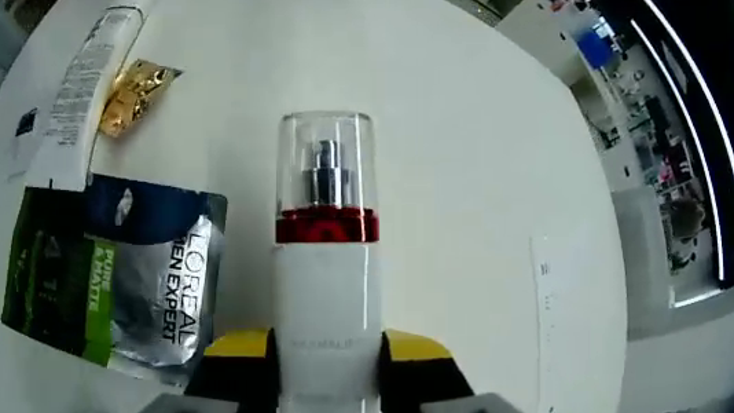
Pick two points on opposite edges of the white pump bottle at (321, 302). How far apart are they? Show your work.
True span ≈ 3.6 cm
Endpoints: (275, 302), (380, 302)
Span in pixels = 380 − 275 = 105 px
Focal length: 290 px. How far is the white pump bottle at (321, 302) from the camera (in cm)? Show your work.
Depth = focal length × true span / span in pixels = 290 × 3.6 / 105 = 9.9 cm
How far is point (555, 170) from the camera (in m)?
0.36
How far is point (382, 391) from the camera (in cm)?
8.4
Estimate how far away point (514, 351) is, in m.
0.22
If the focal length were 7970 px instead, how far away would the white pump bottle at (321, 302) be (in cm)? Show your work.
Depth = focal length × true span / span in pixels = 7970 × 3.6 / 105 = 273.3 cm
